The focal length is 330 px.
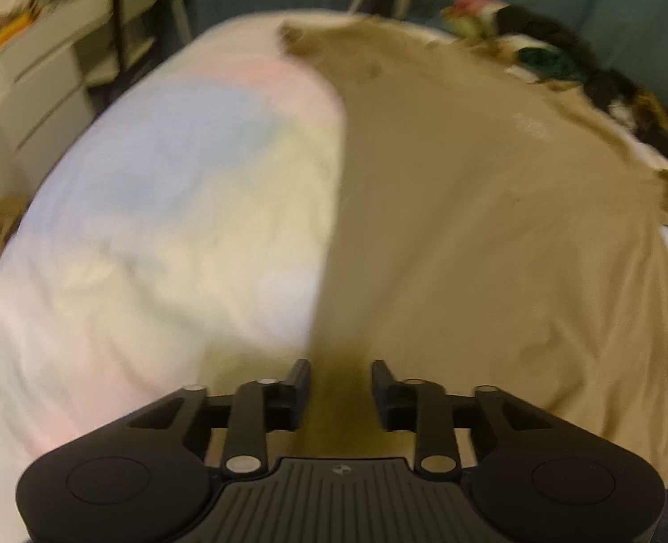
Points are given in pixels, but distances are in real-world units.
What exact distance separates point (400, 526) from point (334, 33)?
1.628ft

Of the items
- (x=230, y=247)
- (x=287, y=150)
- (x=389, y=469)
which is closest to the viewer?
(x=389, y=469)

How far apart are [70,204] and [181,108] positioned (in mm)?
144

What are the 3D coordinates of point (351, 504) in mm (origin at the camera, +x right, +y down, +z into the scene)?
(3, 42, 50)

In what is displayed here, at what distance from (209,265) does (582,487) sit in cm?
21.4

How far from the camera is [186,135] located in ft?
0.86

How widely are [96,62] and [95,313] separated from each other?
1.21 m

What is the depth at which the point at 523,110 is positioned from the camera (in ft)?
1.15

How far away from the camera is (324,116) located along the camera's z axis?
0.29 metres

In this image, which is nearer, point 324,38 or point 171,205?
point 171,205

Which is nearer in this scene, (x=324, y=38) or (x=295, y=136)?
(x=295, y=136)

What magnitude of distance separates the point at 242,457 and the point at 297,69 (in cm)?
39.9

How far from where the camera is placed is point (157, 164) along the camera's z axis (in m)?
0.24

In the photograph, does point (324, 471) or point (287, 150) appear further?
point (287, 150)

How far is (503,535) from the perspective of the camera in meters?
0.04

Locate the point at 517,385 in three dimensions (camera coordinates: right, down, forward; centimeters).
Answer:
(10.7, 6.5, 16.6)

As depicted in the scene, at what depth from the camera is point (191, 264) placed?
203 mm

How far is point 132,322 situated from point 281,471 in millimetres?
163

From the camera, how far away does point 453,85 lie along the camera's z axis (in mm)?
355

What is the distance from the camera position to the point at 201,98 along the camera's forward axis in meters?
0.29

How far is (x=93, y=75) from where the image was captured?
811mm

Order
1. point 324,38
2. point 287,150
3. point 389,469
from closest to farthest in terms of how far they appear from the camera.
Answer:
point 389,469, point 287,150, point 324,38

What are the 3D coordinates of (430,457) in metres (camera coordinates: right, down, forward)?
(0.021, 0.040, 0.062)
